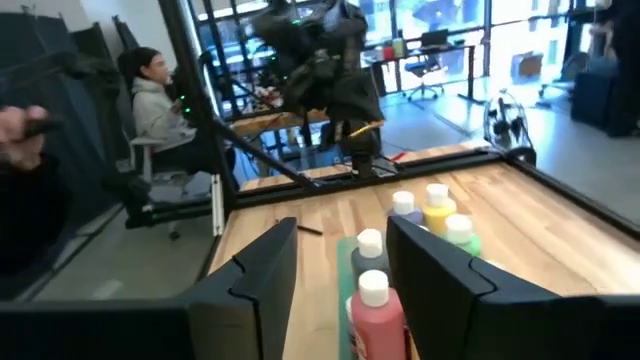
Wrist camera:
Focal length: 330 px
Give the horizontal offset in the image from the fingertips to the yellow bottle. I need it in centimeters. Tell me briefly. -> Something like 15.0 cm right.
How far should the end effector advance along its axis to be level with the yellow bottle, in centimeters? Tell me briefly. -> Close to 30.0 cm.
